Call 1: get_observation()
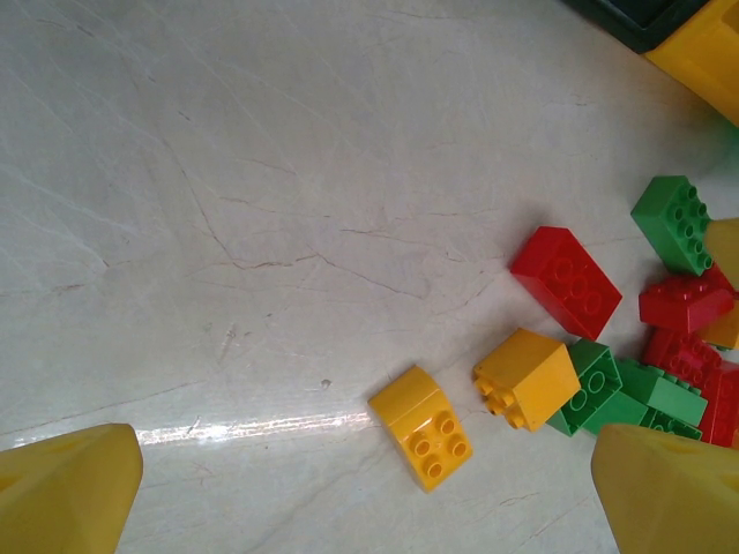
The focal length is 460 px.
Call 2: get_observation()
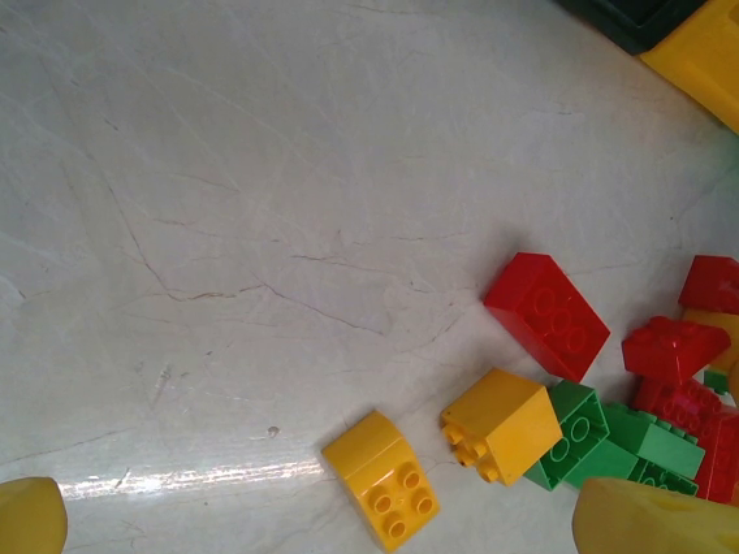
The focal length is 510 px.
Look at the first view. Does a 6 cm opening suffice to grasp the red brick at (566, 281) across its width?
Yes
